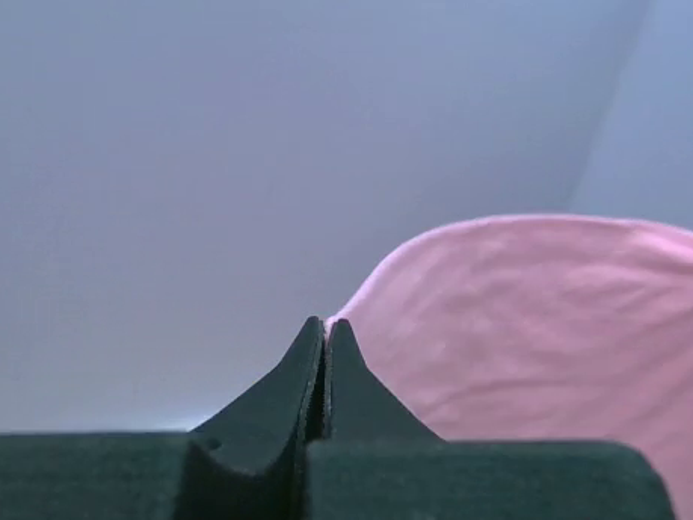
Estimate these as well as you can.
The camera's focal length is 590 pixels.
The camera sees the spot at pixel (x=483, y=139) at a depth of 0.79 meters.
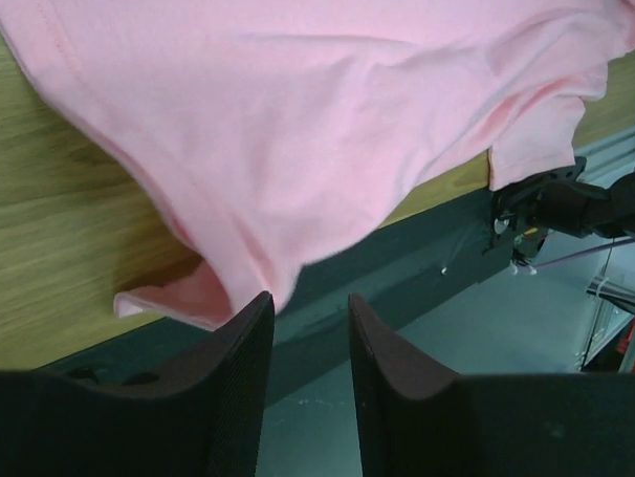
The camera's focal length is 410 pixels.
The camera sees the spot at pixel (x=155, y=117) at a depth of 0.23 meters.
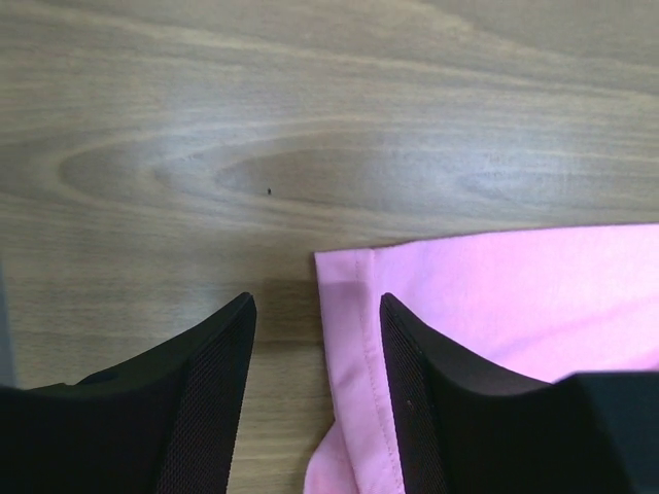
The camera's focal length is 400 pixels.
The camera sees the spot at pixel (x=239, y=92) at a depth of 0.15 meters.
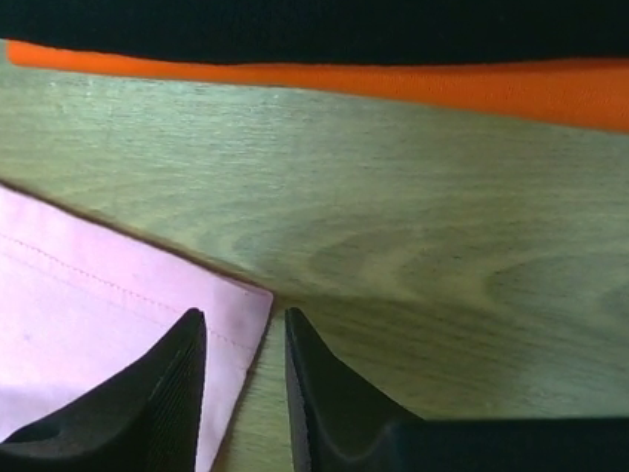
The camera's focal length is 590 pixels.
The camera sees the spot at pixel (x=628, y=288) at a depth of 0.14 meters.
